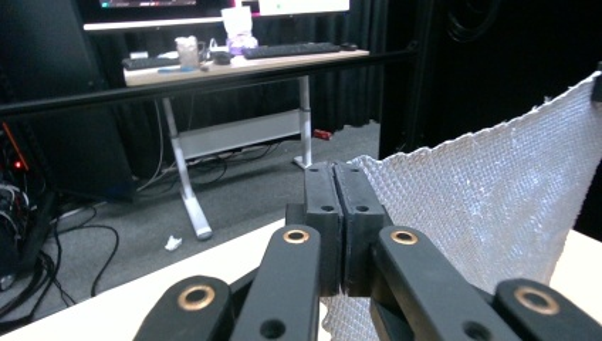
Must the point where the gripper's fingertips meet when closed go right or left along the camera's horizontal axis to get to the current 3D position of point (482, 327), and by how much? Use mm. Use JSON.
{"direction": "right", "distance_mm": 18}

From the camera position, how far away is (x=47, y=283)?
1.192m

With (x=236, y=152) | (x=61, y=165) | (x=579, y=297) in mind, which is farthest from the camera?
(x=236, y=152)

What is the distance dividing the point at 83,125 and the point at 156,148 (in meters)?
0.508

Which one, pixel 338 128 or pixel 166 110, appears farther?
pixel 338 128

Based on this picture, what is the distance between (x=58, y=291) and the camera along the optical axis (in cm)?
115.5

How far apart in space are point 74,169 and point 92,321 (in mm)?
1374

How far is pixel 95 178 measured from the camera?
1.422 meters

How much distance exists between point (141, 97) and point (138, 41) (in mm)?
875

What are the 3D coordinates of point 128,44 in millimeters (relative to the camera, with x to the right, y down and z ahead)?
(-872, -637, 1544)

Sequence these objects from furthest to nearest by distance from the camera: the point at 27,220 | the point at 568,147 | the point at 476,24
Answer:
the point at 27,220 > the point at 476,24 > the point at 568,147

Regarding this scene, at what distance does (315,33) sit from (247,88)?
0.565 metres

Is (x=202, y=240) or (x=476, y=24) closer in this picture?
(x=476, y=24)

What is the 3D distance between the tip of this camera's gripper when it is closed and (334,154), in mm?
2009

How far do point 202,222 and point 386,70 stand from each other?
1103 millimetres

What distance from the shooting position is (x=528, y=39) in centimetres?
102.2

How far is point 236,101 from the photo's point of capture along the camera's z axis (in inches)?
75.05

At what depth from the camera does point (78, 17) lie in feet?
3.504

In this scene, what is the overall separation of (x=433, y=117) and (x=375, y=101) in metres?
1.167

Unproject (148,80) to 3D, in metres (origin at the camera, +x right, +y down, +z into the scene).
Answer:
(-0.495, -0.293, 0.992)

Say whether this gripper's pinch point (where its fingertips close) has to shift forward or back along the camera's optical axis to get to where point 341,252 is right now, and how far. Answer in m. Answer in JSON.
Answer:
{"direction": "back", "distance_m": 0.030}

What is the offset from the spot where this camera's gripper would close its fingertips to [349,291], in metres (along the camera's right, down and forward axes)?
(0.003, 0.025, -0.031)

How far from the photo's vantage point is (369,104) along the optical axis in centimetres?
254.0

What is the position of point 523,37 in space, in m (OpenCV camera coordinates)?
(0.752, -0.451, 1.036)

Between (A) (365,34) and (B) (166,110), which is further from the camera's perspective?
(A) (365,34)

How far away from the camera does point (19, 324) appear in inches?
41.23

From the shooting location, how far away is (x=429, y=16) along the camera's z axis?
4.003 ft
